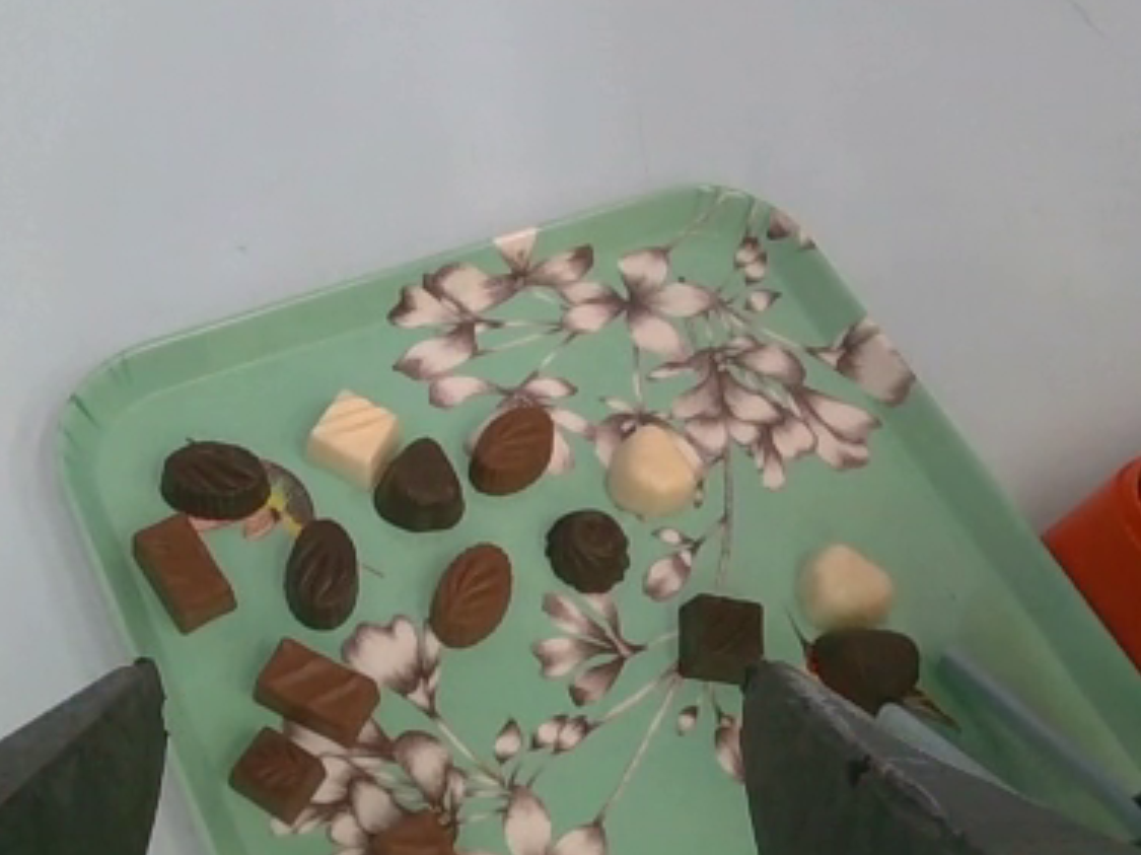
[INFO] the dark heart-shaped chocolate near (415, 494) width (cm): 3.0
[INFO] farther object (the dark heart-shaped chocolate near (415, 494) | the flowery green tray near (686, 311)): flowery green tray
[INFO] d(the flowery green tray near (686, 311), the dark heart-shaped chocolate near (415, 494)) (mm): 148
